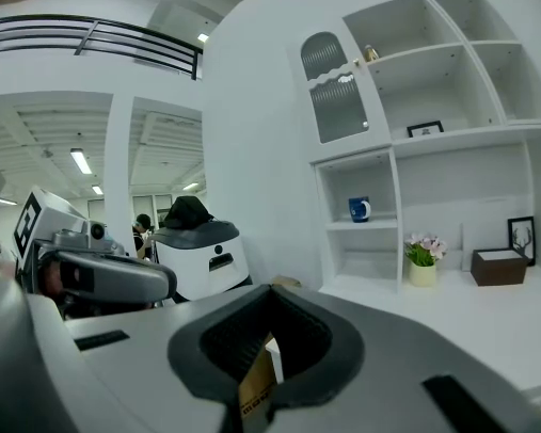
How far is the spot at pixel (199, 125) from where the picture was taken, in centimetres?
220.0 centimetres.
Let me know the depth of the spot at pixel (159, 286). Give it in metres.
0.106 metres.
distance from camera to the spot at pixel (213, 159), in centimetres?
151.3 centimetres.
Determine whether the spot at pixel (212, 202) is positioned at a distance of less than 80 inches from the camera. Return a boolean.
True
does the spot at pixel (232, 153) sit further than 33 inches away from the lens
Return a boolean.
True
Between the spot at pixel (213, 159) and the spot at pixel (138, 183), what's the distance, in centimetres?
453.7 centimetres.
